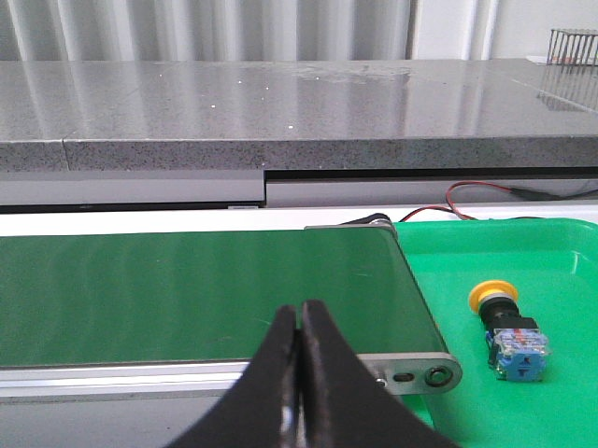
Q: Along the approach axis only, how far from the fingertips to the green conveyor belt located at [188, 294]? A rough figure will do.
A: 17 centimetres
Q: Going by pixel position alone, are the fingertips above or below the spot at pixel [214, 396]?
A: above
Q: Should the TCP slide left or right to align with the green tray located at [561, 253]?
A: right
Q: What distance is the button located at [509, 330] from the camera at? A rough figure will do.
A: 33 centimetres
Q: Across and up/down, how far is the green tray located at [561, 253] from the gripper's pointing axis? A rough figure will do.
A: 27 centimetres to the right; 13 centimetres down
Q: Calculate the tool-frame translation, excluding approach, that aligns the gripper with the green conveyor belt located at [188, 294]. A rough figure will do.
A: 8 centimetres to the left; 9 centimetres down
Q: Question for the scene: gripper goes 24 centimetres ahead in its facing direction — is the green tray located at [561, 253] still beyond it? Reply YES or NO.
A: YES
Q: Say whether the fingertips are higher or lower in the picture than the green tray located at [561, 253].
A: lower
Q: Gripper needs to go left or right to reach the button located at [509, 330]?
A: right
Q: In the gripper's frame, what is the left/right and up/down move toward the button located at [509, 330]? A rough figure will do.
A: 15 centimetres to the right; 12 centimetres down
